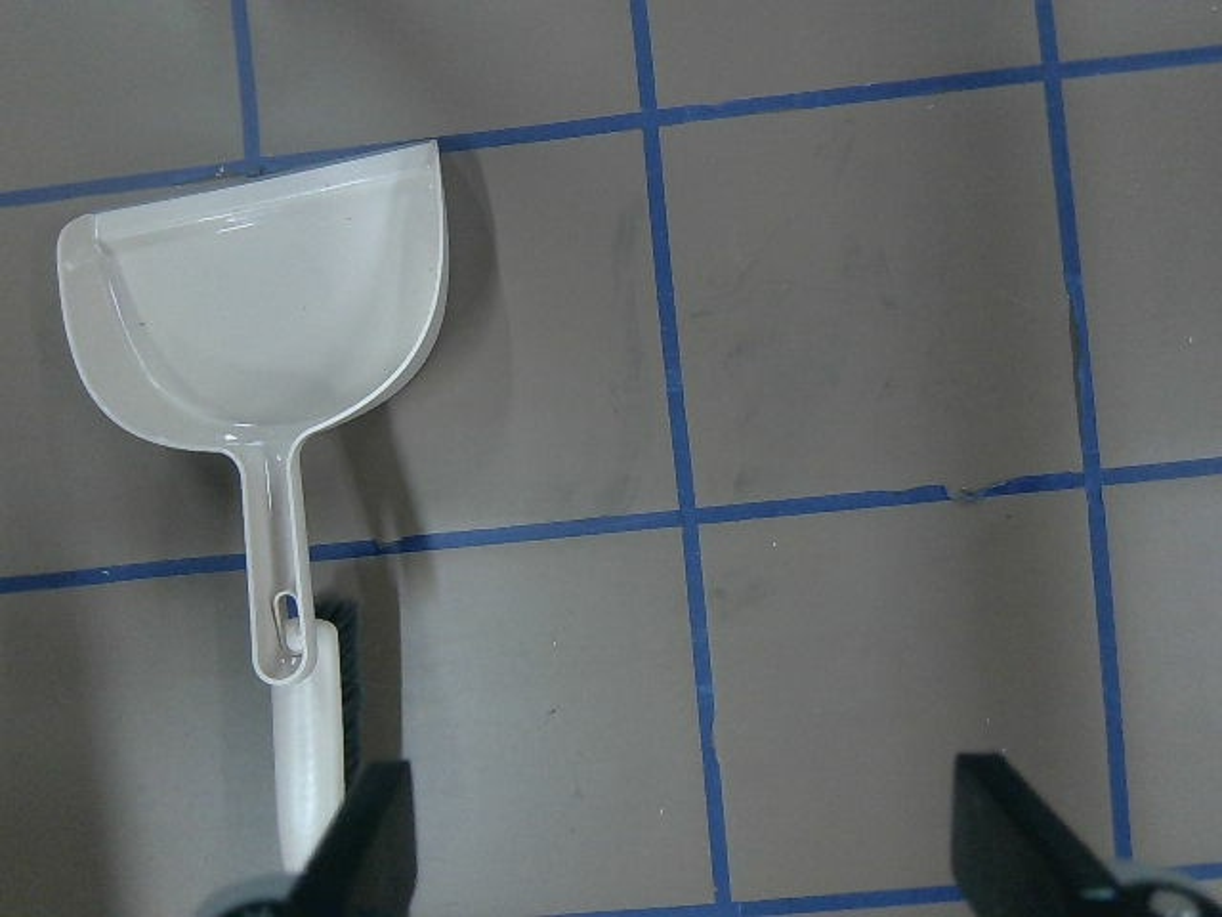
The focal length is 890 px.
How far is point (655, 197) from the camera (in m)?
0.529
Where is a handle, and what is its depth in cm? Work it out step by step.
Pixel: (273, 507)
Endpoints: (263, 444), (289, 683)
Size in the image = √((289 − 263)² + (683 − 444)²) = 240 px
Physical size ≈ 12.6 cm
Depth = focal length × physical size / size in the image = 890 × 12.6 / 240 = 46.7 cm
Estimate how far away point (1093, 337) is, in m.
0.519
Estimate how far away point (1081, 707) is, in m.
0.523
